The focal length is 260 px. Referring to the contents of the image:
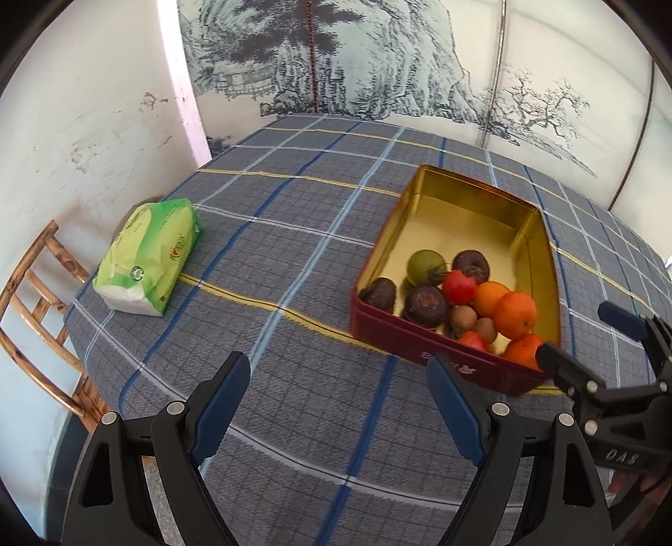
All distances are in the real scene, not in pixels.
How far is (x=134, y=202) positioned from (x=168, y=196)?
1.873 feet

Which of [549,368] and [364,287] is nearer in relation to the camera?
[549,368]

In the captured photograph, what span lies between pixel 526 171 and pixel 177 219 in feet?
2.156

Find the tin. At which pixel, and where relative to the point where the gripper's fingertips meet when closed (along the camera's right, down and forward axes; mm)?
(424, 349), offset (63, 12, 42)

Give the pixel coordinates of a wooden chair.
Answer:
(43, 330)

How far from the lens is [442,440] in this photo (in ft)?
0.510

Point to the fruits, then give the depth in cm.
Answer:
[460,286], 19.8 cm

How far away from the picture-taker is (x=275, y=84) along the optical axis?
1.964ft

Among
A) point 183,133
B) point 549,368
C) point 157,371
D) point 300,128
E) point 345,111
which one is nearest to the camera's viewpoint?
point 549,368

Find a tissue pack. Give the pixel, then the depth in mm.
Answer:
(147, 256), 207 mm

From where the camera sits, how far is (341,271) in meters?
0.253

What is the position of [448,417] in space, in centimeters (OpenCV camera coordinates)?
(4.1, 5.0, 8.0)

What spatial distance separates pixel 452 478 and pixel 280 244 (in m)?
0.278

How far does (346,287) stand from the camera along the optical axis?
24.2 cm

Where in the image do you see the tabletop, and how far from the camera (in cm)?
(269, 235), 28.8 cm

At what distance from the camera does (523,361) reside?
156 mm

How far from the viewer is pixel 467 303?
0.202 meters

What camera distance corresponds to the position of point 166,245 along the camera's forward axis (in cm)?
22.3

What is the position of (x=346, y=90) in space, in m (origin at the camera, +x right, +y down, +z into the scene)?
(0.027, -0.543, 0.576)

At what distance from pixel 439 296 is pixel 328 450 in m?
0.150

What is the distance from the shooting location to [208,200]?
1.118 ft

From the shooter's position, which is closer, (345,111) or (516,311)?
(516,311)
